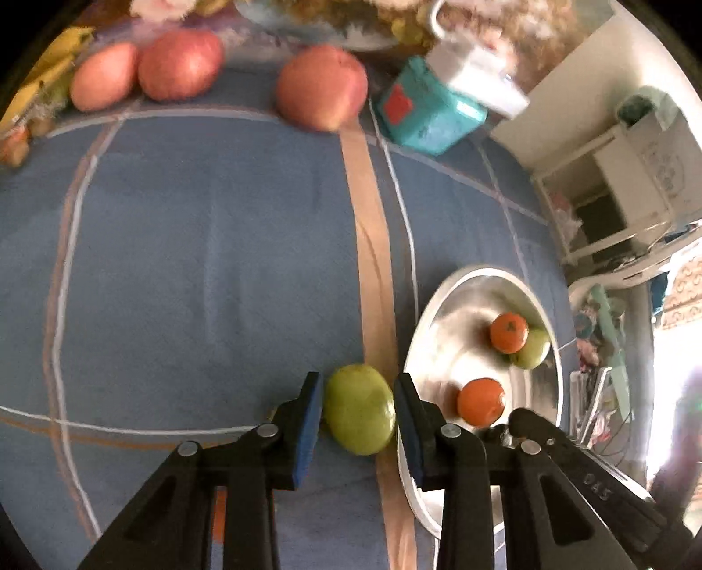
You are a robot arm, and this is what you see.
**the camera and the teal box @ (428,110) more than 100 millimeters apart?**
Yes.

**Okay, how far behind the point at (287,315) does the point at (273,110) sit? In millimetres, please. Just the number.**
28

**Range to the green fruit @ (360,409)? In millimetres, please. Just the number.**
124

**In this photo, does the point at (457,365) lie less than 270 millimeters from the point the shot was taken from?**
Yes.

